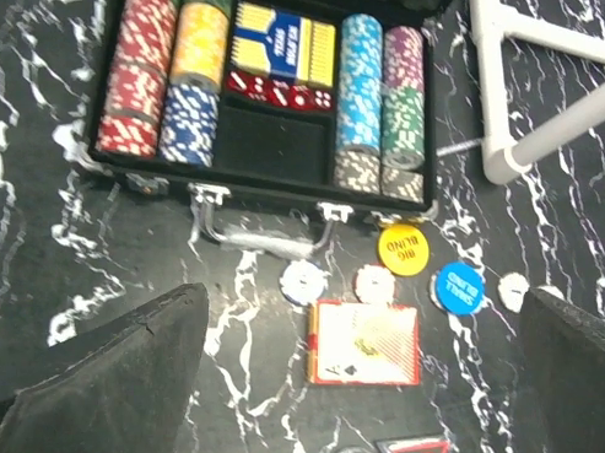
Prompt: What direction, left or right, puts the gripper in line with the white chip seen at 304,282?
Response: Left.

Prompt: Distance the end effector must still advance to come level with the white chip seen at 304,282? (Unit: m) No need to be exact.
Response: 0.18 m.

